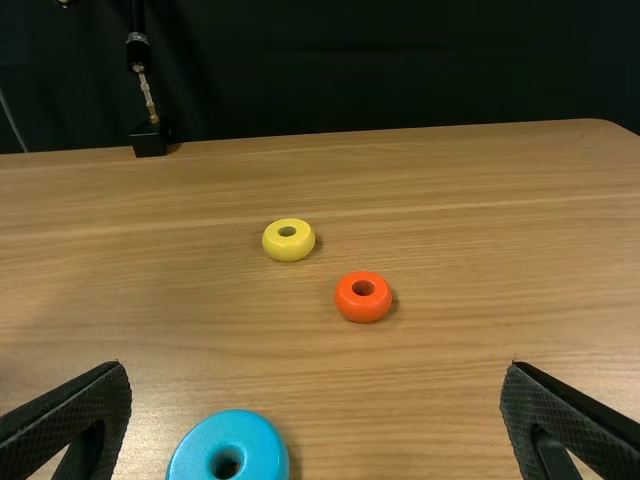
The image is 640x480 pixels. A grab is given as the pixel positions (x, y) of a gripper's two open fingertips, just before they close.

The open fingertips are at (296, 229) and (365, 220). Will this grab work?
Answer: No

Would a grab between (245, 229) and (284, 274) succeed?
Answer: No

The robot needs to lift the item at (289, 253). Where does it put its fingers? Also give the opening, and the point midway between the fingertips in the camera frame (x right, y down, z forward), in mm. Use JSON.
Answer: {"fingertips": [[251, 250], [326, 241]], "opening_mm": 70, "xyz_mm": [-23, 4, 366]}

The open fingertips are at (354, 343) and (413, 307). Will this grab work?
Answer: No

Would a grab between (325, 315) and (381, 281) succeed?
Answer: Yes

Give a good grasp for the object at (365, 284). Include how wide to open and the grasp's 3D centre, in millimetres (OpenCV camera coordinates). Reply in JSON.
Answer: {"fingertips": [[322, 302], [404, 306]], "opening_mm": 64, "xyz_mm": [38, 48, 302]}

